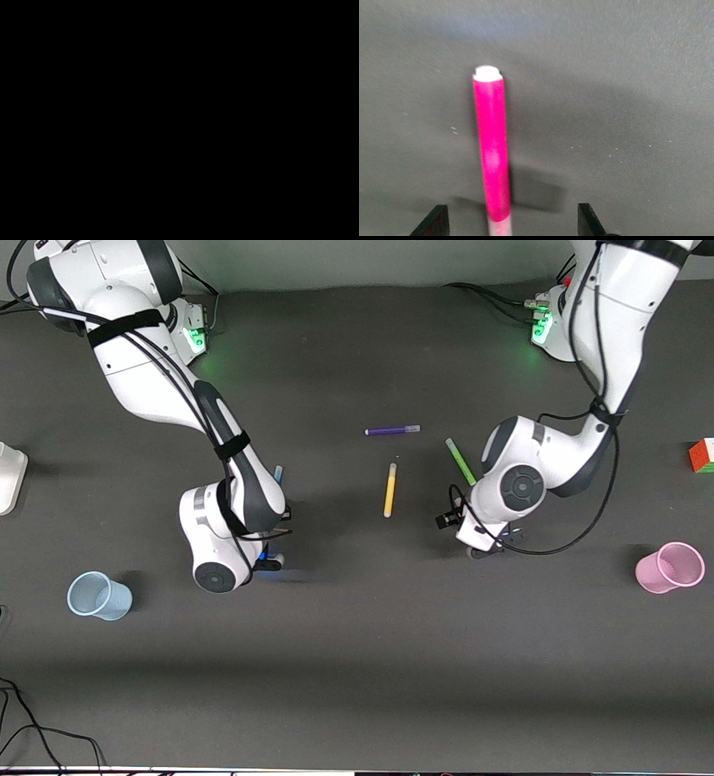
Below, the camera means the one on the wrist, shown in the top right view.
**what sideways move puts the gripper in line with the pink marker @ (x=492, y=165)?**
1.2 centimetres left

